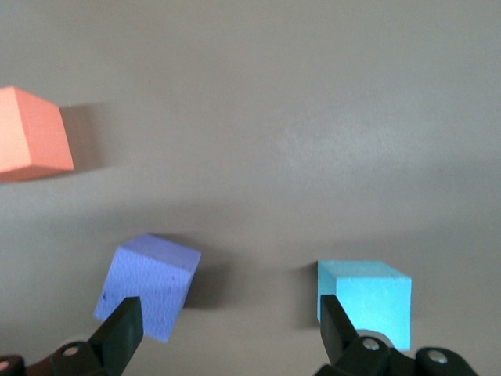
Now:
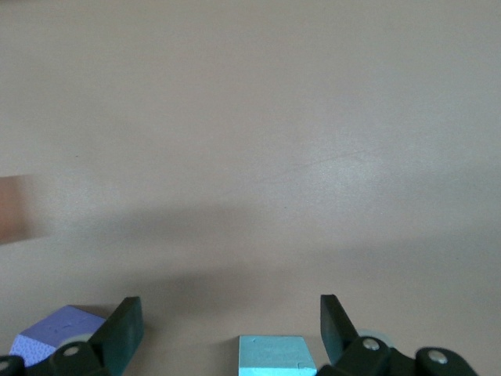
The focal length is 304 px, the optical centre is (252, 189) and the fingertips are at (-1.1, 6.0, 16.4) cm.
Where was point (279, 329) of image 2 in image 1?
[356, 253]
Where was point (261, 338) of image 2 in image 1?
[340, 261]
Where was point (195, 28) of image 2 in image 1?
out of view
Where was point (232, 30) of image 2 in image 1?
out of view
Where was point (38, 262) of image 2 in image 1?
[115, 191]
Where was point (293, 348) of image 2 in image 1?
[377, 267]
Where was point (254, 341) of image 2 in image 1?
[336, 264]
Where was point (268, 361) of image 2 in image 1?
[361, 273]
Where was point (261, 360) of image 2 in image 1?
[353, 273]
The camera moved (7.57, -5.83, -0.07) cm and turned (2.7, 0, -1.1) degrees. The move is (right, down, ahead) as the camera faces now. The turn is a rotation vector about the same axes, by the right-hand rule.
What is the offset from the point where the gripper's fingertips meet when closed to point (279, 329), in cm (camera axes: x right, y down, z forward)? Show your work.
Match in image 1: (356, 253)
Lens distortion: small
Without the rotation = (356, 253) rotated by (-2.7, 0, 1.1) degrees = (356, 270)
Disparity in x = 356 − 279 = 77 px
Pixels from centre = 356 − 252 = 104 px
Depth = (focal length × move right − pixels from centre × move ahead) / disparity = (304 × 7.57 − 104 × (-0.07)) / 77 = (2301.28 − (-7.28)) / 77 = 2308.56 / 77 = 30.0 cm
Right of the camera = (x − centre x) × depth / focal length = (279 − 252) × 30.0 / 304 = 2.7 cm
Down from the camera = (y − centre y) × depth / focal length = (329 − 189) × 30.0 / 304 = 13.8 cm
Offset = (right, down, depth) − fingertips = (2.7, 13.8, 30.0) − (-1.1, 6.0, 16.4) = (3.8, 7.8, 13.6) cm
Would the fingertips close on that exact spot? no
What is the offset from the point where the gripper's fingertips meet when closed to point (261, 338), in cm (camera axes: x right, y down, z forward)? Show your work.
Match in image 1: (340, 261)
Lens distortion: small
Without the rotation = (340, 261) rotated by (-2.7, 0, 1.1) degrees = (340, 278)
Disparity in x = 340 − 261 = 79 px
Pixels from centre = 340 − 252 = 88 px
Depth = (focal length × move right − pixels from centre × move ahead) / disparity = (304 × 7.57 − 88 × (-0.07)) / 79 = (2301.28 − (-6.16)) / 79 = 2307.44 / 79 = 29.2 cm
Right of the camera = (x − centre x) × depth / focal length = (261 − 252) × 29.2 / 304 = 0.9 cm
Down from the camera = (y − centre y) × depth / focal length = (338 − 189) × 29.2 / 304 = 14.3 cm
Offset = (right, down, depth) − fingertips = (0.9, 14.3, 29.2) − (-1.1, 6.0, 16.4) = (2.0, 8.3, 12.8) cm
Would the fingertips close on that exact spot? no
